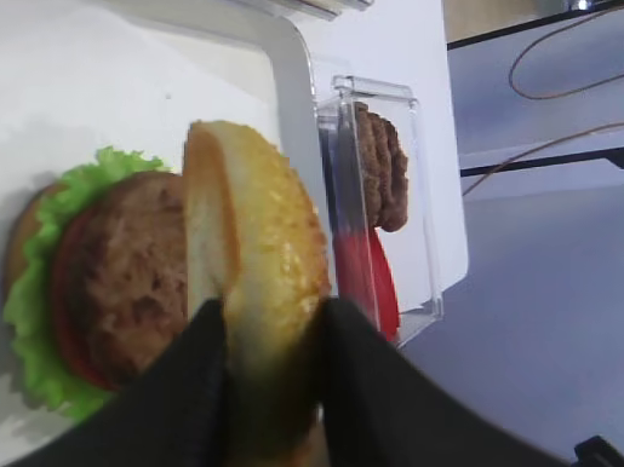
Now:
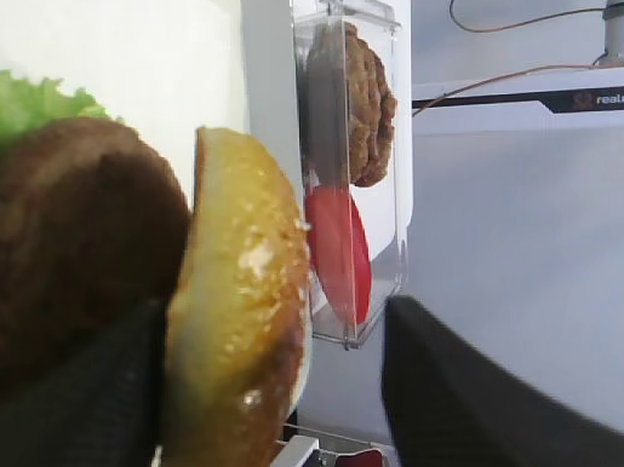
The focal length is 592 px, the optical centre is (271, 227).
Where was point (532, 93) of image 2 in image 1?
[598, 151]
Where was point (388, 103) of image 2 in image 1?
[400, 160]
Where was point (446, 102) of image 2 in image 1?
[511, 166]
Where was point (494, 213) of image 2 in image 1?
[584, 275]
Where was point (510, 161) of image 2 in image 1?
[595, 221]
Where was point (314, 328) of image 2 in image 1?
hidden
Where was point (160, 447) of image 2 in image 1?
on the gripper
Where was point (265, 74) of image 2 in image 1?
[296, 144]
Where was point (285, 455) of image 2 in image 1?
out of view
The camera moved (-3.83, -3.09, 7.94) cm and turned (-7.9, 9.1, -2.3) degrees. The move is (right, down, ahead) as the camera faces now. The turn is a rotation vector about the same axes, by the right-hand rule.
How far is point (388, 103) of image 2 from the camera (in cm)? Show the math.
In image 1: (400, 160)
Lens distortion: small
Corrected for the turn = (400, 160) rotated by (7.9, -9.1, 2.3) degrees = (310, 81)
Disparity in x = 310 - 388 = -78 px
Pixels from centre = 310 - 271 = 39 px
Depth = (focal length * move right - pixels from centre * move ahead) / disparity = (592 * (-3.83) - 39 * 7.94) / (-78) = (-2267.36 - 309.66) / (-78) = -2577.02 / (-78) = 33.0 cm
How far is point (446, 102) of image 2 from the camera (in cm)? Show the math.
In image 1: (511, 166)
Lens distortion: small
Corrected for the turn = (511, 166) rotated by (7.9, -9.1, 2.3) degrees = (415, 95)
Disparity in x = 415 - 446 = -31 px
Pixels from centre = 415 - 271 = 144 px
Depth = (focal length * move right - pixels from centre * move ahead) / disparity = (592 * (-3.83) - 144 * 7.94) / (-31) = (-2267.36 - 1143.36) / (-31) = -3410.72 / (-31) = 110.0 cm
